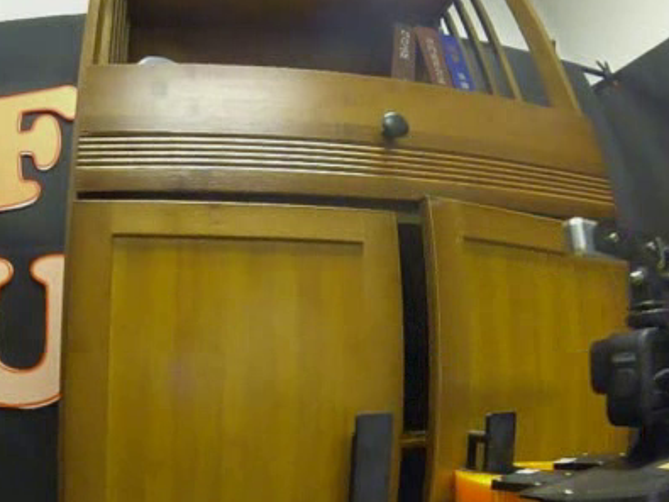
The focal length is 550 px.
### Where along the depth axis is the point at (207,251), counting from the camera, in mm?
Roughly 442 millimeters.

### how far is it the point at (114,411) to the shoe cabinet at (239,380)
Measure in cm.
I get 10.6 centimeters.

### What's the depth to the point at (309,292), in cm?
I'd estimate 46.1 centimeters.

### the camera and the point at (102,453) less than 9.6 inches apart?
no

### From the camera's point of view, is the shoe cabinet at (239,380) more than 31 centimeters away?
yes

